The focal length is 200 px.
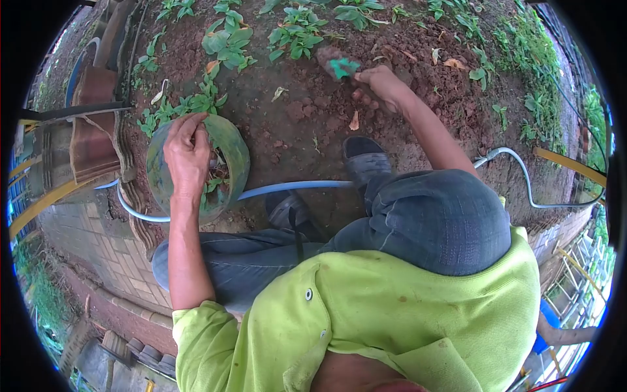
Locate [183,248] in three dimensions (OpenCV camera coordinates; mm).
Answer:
(-190, 68, 236)

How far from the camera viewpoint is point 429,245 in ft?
0.379

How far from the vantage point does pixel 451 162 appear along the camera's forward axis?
262 mm

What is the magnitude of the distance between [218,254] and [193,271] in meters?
0.079

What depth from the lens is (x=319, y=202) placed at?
1.773ft

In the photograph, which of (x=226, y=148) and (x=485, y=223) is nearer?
(x=485, y=223)

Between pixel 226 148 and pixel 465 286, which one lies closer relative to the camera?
pixel 465 286

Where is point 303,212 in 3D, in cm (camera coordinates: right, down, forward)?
(-3.1, 2.8, 50.0)

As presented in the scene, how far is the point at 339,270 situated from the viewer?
192mm

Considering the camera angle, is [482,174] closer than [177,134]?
No

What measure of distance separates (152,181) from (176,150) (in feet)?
0.784

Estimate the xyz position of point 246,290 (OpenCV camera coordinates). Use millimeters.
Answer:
(-127, 160, 321)

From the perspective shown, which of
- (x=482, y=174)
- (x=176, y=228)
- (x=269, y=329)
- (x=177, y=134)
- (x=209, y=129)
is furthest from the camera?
(x=482, y=174)

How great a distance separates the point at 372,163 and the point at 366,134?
0.244ft

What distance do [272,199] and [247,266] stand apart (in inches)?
8.58

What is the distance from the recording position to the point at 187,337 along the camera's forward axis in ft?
0.581

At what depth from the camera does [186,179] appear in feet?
0.761

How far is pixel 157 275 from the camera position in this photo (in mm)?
257

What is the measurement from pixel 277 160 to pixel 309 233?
19.8 centimetres

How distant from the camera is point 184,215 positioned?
0.779 feet

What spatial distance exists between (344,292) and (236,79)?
492mm

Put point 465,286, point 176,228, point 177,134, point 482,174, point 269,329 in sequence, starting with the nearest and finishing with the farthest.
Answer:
point 465,286 → point 269,329 → point 177,134 → point 176,228 → point 482,174

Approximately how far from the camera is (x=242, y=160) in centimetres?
37.9
